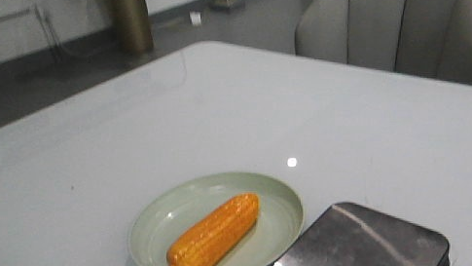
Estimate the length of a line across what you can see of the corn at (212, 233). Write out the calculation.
Real size ≈ 4.2 cm
Endpoints: (200, 221), (228, 249)
Apparent size = √((228 − 200)² + (249 − 221)²) = 40 px
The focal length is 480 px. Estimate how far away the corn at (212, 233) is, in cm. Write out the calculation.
Depth = focal length × real size ÷ apparent size = 480 × 4.2 ÷ 40 = 50.4 cm
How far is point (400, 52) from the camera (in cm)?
121.9
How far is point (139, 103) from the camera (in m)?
0.908
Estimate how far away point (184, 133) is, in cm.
79.4
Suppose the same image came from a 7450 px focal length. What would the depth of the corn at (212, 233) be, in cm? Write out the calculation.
Depth = focal length × real size ÷ apparent size = 7450 × 4.2 ÷ 40 = 782.2 cm
